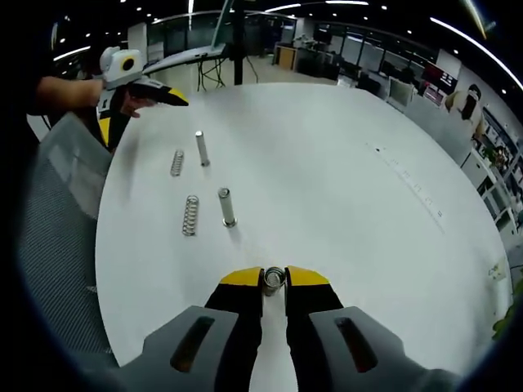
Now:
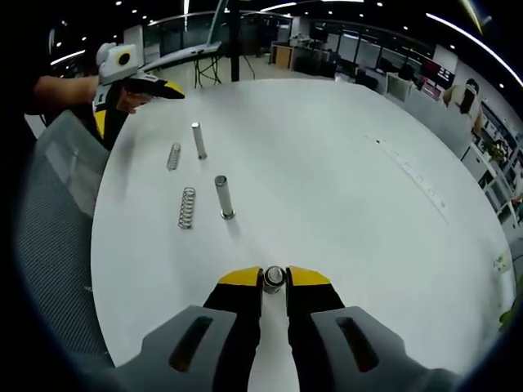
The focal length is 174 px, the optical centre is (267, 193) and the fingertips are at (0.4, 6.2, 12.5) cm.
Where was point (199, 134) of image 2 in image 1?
[202, 142]
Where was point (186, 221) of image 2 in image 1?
[190, 228]
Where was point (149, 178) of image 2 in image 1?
[152, 183]
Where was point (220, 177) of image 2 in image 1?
[223, 190]
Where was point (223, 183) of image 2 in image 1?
[226, 195]
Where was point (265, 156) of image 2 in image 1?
[266, 163]
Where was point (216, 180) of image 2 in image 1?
[220, 192]
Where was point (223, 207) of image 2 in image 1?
[225, 215]
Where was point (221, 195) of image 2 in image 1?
[224, 205]
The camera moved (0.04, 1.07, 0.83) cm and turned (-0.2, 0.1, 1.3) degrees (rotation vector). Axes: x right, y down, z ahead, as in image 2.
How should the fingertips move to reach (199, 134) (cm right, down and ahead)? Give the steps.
Match in image 1: (202, 142)
Lens distortion: small
Without the rotation = (202, 142) rotated by (0.2, -0.1, -1.3) degrees = (200, 143)
Shift in y = 143 - 134 = 9 px, too small to triangulate
Depth ≈ 22.2 cm
Right of the camera ≈ -9.6 cm
Down from the camera ≈ -8.4 cm
From the fingertips = (right, down, depth) - fingertips = (-9.6, -8.4, 22.2) - (0.4, 6.2, 12.5) = (-10.0, -14.6, 9.7) cm
Between the fingers? no
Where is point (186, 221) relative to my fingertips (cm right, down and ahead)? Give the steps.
Match in image 1: (190, 228)
Lens distortion: small
Without the rotation = (190, 228) rotated by (0.2, -0.1, -1.3) degrees = (190, 229)
Shift in y = 229 - 221 = 8 px, too small to triangulate
Depth ≈ 18.5 cm
Right of the camera ≈ -9.4 cm
Down from the camera ≈ 3.2 cm
From the fingertips = (right, down, depth) - fingertips = (-9.4, 3.2, 18.5) - (0.4, 6.2, 12.5) = (-9.8, -3.0, 6.0) cm
Between the fingers? no
